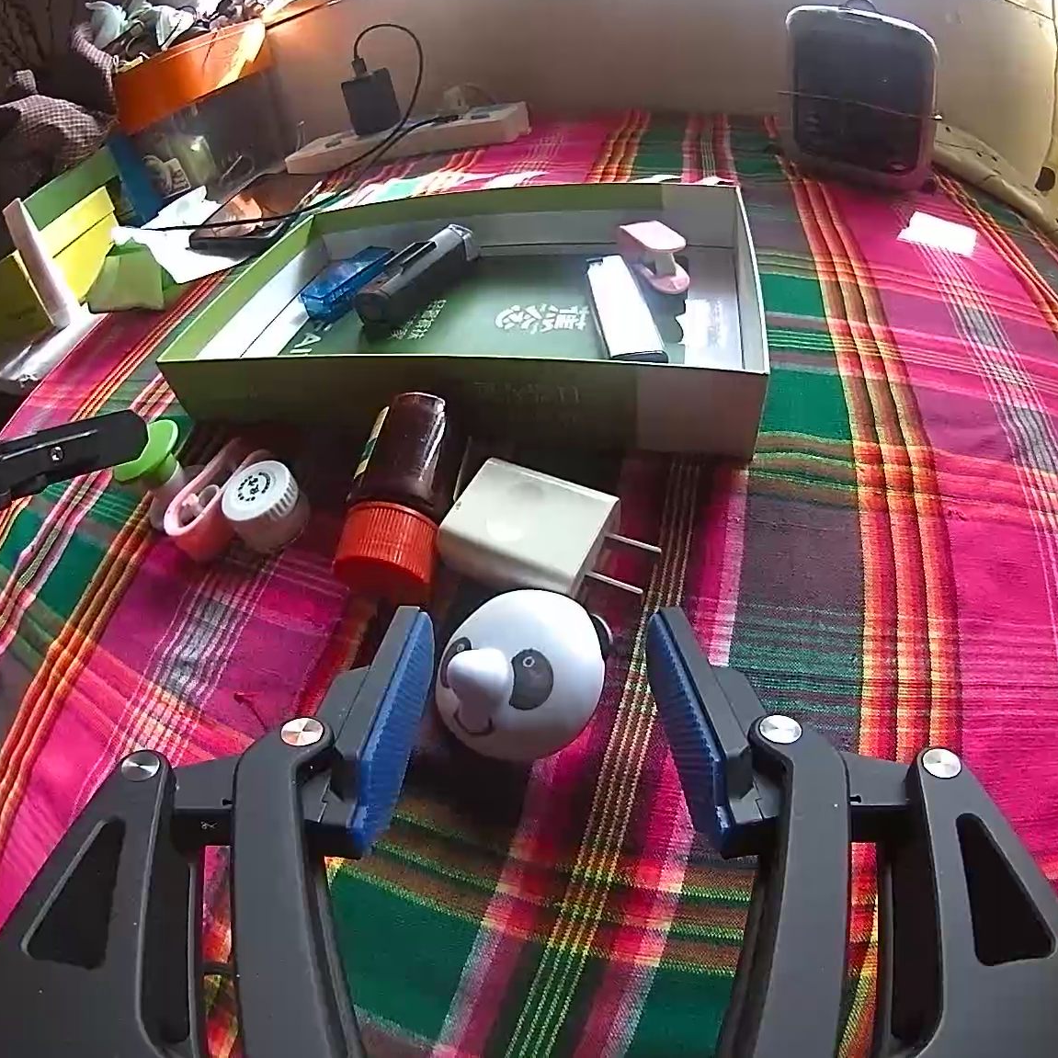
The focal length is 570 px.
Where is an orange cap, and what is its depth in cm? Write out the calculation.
Pixel: (387, 545)
Edges: (340, 537), (434, 564)
Span in pixels = √((434 − 340)² + (564 − 537)²) = 98 px
Physical span ≈ 2.6 cm
Depth = focal length × physical span ÷ span in pixels = 570 × 2.6 ÷ 98 = 15.1 cm
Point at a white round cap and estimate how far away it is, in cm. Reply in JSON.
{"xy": [264, 504], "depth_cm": 16.7}
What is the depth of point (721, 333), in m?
0.21
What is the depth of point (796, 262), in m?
0.25
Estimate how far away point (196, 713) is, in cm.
14.0
